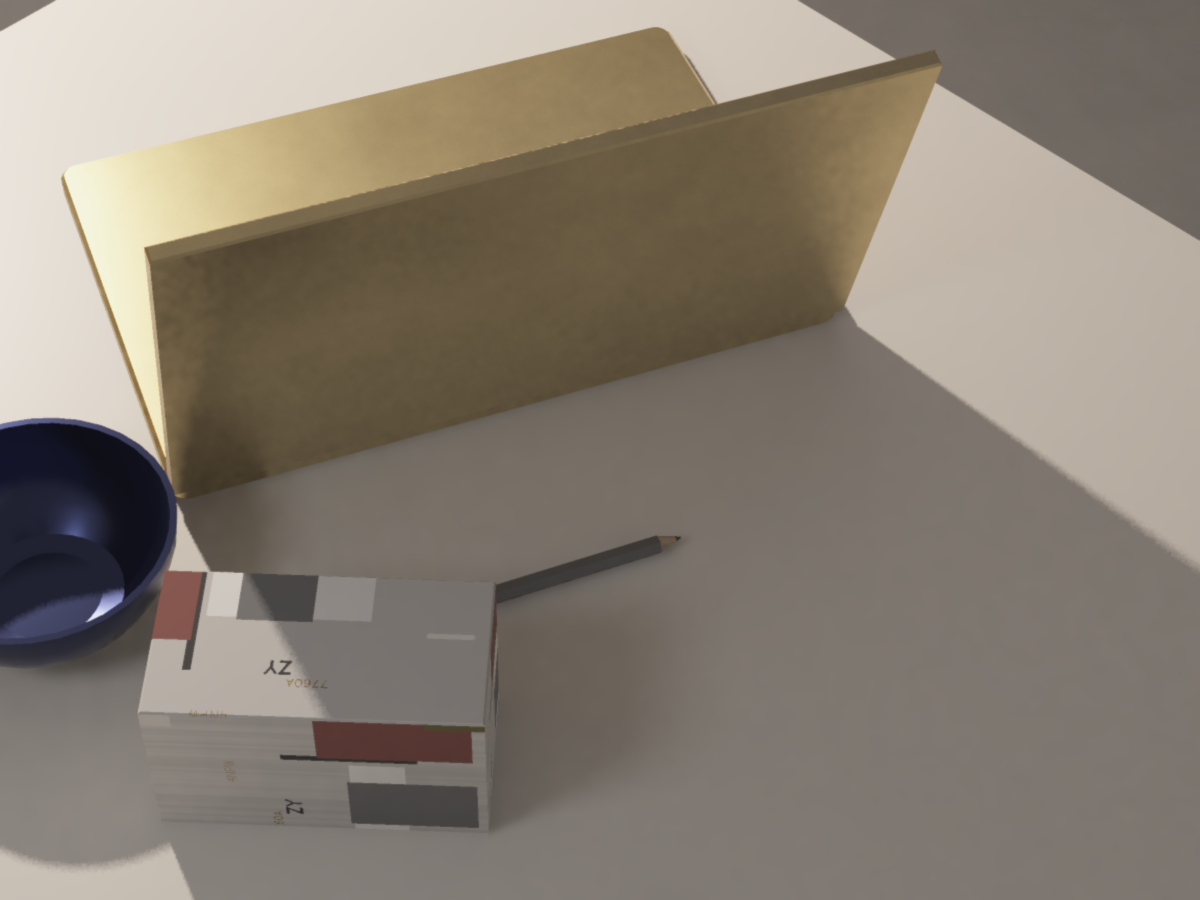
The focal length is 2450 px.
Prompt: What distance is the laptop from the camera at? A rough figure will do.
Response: 95 cm

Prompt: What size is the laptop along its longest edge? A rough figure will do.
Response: 38 cm

